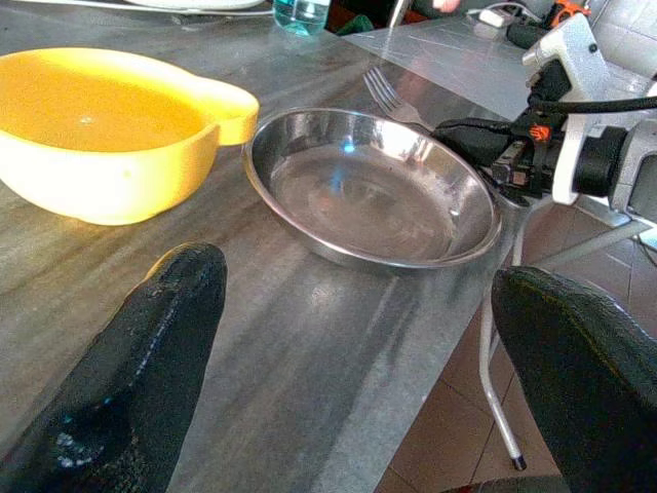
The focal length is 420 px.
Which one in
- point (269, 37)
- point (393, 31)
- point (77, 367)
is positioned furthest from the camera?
point (393, 31)

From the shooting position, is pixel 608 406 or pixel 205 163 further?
pixel 205 163

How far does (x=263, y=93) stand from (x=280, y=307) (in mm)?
241

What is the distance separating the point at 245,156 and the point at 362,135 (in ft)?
0.37

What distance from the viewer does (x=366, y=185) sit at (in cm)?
29.5

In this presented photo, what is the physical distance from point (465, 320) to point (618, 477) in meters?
0.17

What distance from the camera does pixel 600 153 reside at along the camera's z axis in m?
0.26

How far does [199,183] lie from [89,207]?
2.04 inches

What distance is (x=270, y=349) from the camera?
18.4 cm

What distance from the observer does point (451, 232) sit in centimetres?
27.6

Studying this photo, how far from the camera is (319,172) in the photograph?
0.29m

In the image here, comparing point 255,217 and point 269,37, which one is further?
point 269,37

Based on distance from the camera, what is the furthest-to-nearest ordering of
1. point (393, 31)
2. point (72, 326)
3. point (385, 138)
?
point (393, 31)
point (385, 138)
point (72, 326)

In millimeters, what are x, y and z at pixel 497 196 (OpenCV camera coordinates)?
(136, -38, 336)

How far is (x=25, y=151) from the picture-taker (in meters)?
0.16

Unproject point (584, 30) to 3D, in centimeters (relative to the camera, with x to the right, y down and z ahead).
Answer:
(15.4, -12.9, 24.9)

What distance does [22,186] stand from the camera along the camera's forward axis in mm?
174

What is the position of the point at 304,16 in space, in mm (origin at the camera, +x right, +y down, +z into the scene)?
(-32, -285, 522)

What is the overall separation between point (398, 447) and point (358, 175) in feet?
0.61

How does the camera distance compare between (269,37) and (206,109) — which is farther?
(269,37)

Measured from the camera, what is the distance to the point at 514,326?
92 mm

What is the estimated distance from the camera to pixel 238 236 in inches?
9.01

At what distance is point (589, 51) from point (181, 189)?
0.25 meters
